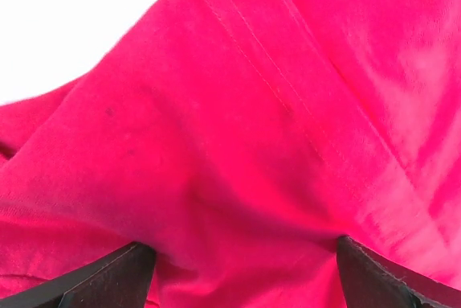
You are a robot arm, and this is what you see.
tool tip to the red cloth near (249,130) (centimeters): 5.4
